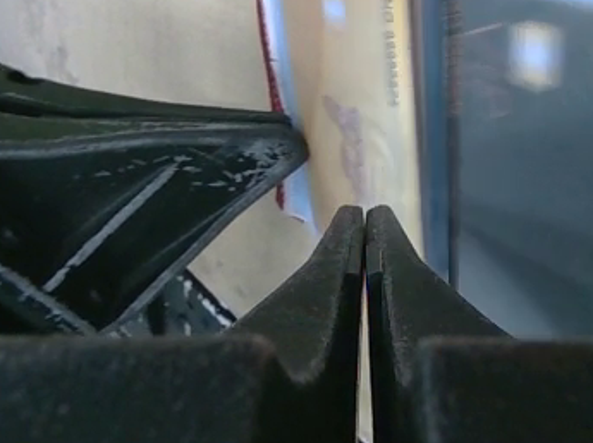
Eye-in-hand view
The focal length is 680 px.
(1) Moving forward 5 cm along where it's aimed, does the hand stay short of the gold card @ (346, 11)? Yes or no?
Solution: no
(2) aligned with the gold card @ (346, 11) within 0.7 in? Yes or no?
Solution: no
